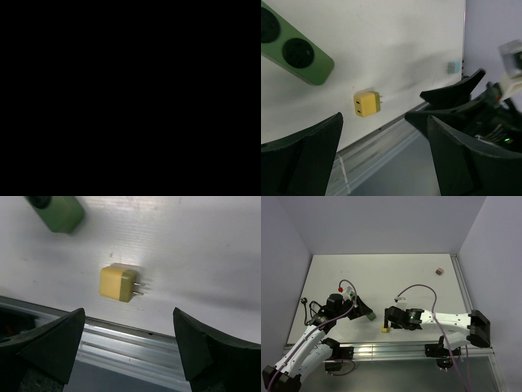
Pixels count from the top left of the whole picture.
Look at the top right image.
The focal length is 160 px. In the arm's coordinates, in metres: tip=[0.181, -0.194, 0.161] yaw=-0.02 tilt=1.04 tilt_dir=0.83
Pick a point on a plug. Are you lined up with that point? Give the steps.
Plug: at (367, 103)
Spot straight below the gripper: (315, 98)
Offset right in the image ~ 0.083 m
Offset up in the image ~ -0.018 m
Image right, in the arm's axes = (cos(yaw), sin(yaw)) = (cos(-0.02), sin(-0.02)) = (1.000, -0.020)
Image up, in the arm's axes = (-sin(yaw), cos(yaw)) = (0.020, 1.000)
Move = offset right * image right + offset up * image up = 0.083 * (1.000, -0.020) + (-0.018) * (0.020, 1.000) = (0.083, -0.020) m
New position = tip + move = (0.181, -0.194) + (0.083, -0.020) = (0.264, -0.214) m
Distance to move = sqrt(0.083**2 + (-0.020)**2) = 0.085 m
Lined up (within 0.02 m)? 0.085 >= 0.02, so no
